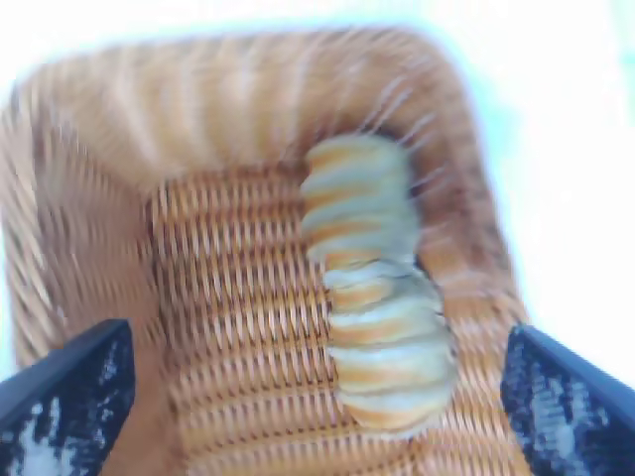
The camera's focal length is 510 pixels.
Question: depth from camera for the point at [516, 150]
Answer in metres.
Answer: about 0.336m

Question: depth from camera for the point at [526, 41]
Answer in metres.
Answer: about 0.356m

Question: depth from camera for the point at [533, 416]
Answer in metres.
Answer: about 0.108m

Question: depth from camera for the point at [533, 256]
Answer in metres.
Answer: about 0.319m

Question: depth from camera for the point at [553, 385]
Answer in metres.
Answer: about 0.100m

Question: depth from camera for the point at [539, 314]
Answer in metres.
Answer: about 0.309m

